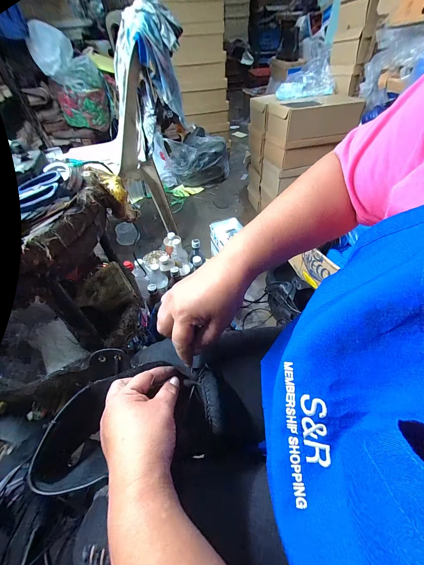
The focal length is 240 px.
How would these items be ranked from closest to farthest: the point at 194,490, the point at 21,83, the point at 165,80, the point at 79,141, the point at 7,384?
the point at 194,490 < the point at 7,384 < the point at 165,80 < the point at 21,83 < the point at 79,141

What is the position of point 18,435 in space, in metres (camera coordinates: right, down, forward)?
(-0.501, 0.397, 0.616)

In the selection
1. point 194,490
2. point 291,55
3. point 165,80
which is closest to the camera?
point 194,490

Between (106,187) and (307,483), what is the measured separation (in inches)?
19.50

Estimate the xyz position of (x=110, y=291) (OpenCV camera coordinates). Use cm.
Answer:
(-24.1, 2.1, 56.2)

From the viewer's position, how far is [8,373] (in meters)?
0.403

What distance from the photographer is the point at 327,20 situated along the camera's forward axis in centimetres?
155.8

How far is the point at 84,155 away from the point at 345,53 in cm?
111.2

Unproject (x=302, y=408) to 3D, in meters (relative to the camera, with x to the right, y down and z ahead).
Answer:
(0.062, 0.087, 0.163)

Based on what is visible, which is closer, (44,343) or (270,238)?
(270,238)

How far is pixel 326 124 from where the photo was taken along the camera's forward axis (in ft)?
2.938

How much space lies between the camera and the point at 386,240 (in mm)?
175

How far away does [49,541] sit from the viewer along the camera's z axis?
1.378ft

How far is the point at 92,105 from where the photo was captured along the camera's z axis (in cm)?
131.5

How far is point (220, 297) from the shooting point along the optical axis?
0.824 feet

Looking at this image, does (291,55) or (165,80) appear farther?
(291,55)

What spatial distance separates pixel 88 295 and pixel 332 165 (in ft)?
1.804

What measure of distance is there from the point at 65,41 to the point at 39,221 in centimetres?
147.8

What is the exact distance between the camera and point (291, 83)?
3.516ft

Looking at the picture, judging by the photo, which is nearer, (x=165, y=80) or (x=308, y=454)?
(x=308, y=454)

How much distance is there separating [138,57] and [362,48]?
32.78 inches

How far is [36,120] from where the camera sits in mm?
1273

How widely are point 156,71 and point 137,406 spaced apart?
840 millimetres
